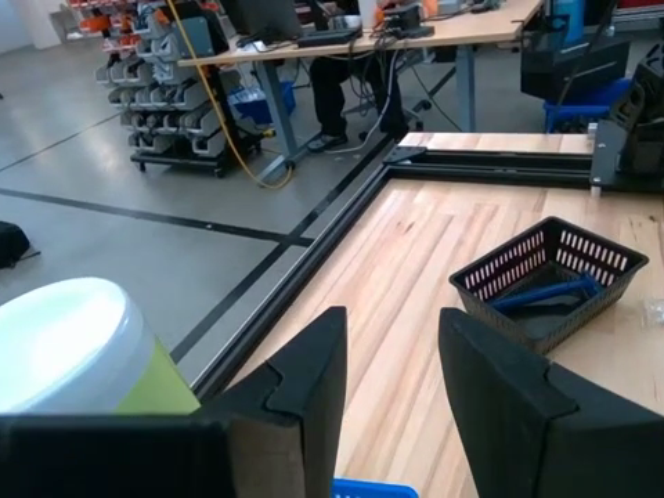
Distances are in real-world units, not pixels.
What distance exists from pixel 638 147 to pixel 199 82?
297.2cm

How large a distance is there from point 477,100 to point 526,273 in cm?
300.0

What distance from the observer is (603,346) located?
1.299 feet

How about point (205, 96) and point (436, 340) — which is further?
point (205, 96)

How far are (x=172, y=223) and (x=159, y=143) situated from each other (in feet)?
3.190

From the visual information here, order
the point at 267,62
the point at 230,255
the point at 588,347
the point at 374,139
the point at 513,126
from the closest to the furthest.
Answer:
the point at 588,347 < the point at 230,255 < the point at 513,126 < the point at 267,62 < the point at 374,139

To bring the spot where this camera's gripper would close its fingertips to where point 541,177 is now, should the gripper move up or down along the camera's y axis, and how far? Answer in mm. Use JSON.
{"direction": "up", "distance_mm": 124}

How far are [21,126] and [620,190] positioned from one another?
6117 millimetres

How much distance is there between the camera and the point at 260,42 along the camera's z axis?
2.579 metres

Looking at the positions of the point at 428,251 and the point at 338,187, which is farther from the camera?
the point at 338,187

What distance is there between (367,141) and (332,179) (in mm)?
481

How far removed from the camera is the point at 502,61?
147.90 inches

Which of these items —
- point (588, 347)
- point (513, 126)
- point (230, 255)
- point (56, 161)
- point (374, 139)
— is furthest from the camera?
point (56, 161)

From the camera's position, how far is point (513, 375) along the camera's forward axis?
6.8cm

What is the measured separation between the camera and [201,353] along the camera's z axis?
183.0 centimetres

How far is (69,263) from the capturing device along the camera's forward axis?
2.678 m

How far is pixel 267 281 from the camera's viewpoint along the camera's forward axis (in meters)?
2.129

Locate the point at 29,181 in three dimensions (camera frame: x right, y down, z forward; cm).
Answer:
(-258.5, -57.5, 395.2)

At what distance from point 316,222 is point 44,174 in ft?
9.502

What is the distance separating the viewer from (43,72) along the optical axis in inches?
235.17

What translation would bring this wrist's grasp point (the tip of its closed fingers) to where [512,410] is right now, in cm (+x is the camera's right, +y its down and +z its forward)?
(1.2, 0.4, -4.3)

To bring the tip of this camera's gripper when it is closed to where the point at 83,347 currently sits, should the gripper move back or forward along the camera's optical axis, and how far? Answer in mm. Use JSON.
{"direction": "forward", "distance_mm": 111}

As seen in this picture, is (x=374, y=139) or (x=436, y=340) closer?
(x=436, y=340)

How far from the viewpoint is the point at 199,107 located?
3124mm

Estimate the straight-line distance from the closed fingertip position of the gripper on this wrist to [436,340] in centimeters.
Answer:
35.8

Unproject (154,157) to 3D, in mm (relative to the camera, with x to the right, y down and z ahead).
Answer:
(-1348, -701, 3485)

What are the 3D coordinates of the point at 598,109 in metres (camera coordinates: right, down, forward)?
(1.394, -0.728, 2.262)
